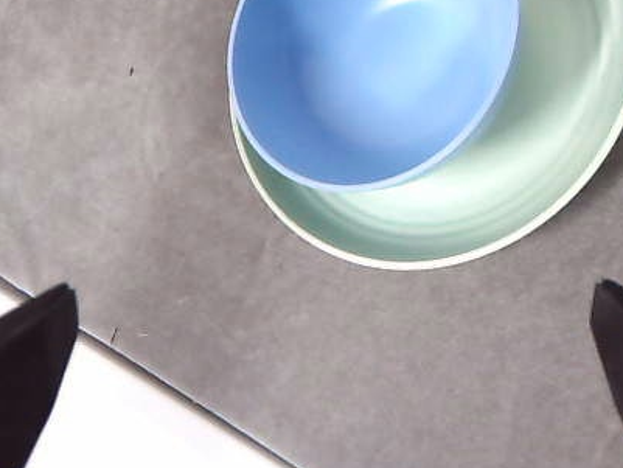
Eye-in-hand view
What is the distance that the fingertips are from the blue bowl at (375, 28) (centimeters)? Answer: Approximately 24.8 cm.
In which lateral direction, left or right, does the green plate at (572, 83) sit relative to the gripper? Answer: Right, no doubt.
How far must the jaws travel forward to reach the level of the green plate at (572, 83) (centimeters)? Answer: Approximately 18.9 cm.
